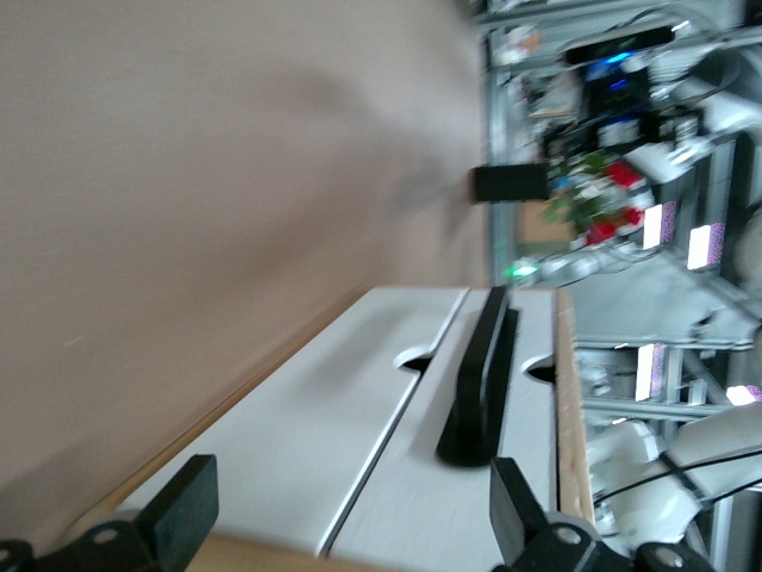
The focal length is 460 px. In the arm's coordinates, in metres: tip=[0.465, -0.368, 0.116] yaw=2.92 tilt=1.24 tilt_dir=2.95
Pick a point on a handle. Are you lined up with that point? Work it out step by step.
Handle: at (476, 381)
Spot straight below the gripper: (101, 429)
Error right in the image ≈ 0.070 m
Error up in the image ≈ 0.015 m
Image right, in the arm's axes = (cos(yaw), sin(yaw)) = (cos(2.92), sin(2.92)) = (-0.976, 0.220)
Image up, in the arm's axes = (-sin(yaw), cos(yaw)) = (-0.220, -0.976)
Move = error right · image right + error up · image up = 0.070 · (-0.976, 0.220) + 0.015 · (-0.220, -0.976) = (-0.072, 0.001) m
Goal = tip + move = (0.465, -0.368) + (-0.072, 0.001) = (0.393, -0.367) m
Length of the move = √((-0.072)² + 0.001²) = 0.072 m
Lined up (within 0.02 m)? 0.072 ≥ 0.02, so no
